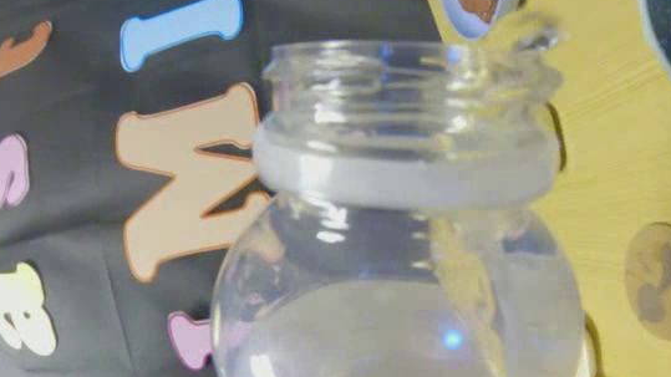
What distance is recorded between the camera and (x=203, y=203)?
73.4 centimetres

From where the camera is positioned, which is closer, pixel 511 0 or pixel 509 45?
pixel 511 0

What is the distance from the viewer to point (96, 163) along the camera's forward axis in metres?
0.783

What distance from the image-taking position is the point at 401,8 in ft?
2.376

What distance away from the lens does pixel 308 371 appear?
5.9cm

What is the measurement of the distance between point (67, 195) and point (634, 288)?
995 mm

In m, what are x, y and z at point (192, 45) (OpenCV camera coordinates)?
(-0.306, -0.363, 0.788)

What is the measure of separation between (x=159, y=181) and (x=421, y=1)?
63.5 centimetres

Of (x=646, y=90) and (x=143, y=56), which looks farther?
(x=143, y=56)

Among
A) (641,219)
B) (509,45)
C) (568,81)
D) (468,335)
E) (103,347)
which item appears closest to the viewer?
(468,335)

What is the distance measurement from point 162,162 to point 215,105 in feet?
0.528

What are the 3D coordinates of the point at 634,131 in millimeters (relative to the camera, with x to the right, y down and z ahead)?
(209, -61, 237)

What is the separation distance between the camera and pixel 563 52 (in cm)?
31.2

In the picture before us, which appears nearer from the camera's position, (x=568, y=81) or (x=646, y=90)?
(x=646, y=90)

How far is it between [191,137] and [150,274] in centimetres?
31.0

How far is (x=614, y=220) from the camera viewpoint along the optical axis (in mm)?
269

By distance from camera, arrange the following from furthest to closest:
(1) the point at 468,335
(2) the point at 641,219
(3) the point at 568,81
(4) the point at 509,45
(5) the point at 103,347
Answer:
(5) the point at 103,347 → (4) the point at 509,45 → (3) the point at 568,81 → (2) the point at 641,219 → (1) the point at 468,335

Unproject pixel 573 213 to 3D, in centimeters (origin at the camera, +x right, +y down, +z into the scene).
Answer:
(21.5, 1.7, 32.9)

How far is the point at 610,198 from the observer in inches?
10.78

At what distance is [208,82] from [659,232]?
77.8 centimetres

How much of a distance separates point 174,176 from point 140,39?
416 mm

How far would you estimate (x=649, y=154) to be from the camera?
223mm

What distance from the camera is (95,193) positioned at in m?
0.772
